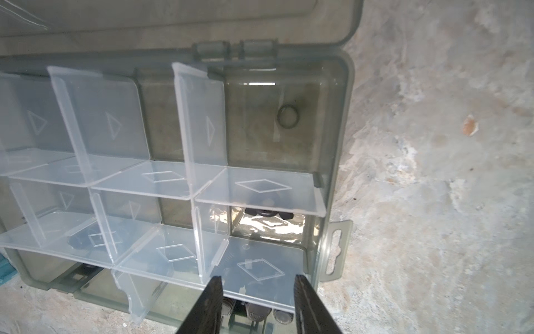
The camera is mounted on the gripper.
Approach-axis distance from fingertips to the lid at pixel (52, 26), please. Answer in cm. around 12.8 centimeters
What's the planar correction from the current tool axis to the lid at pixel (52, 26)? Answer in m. left: 0.175 meters and up: 0.123 meters
